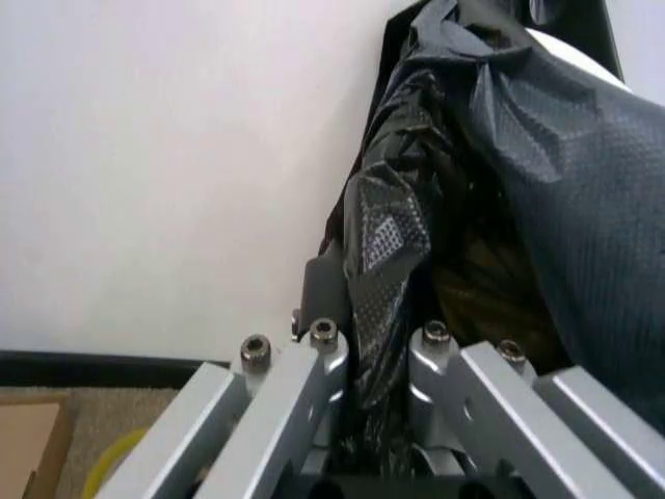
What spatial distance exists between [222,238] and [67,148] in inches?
7.02

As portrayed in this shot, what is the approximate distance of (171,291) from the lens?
46.2cm

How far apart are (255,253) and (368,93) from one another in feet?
0.69

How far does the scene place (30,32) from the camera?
30.8 centimetres

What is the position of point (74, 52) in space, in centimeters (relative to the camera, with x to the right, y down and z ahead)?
(-24.6, -14.3, 32.0)

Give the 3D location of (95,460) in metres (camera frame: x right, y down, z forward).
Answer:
(-0.318, 0.213, 0.451)

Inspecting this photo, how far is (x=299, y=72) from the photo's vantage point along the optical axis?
360mm

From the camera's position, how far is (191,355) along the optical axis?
52.1 cm

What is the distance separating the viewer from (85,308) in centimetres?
45.3

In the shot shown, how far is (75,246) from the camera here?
410 mm

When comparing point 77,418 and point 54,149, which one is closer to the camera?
point 54,149

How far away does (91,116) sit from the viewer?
0.35 m

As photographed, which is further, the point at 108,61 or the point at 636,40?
the point at 636,40

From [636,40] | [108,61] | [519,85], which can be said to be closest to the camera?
[519,85]

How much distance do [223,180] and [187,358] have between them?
243 millimetres

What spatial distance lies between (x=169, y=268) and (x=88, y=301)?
117 mm

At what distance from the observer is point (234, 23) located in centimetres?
33.0
